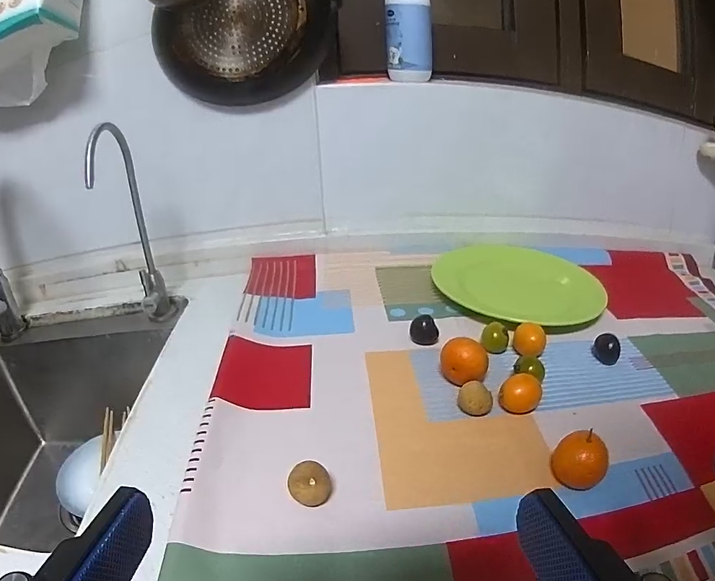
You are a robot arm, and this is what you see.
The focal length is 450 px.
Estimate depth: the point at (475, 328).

447mm

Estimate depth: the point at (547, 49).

566mm

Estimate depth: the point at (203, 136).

538mm

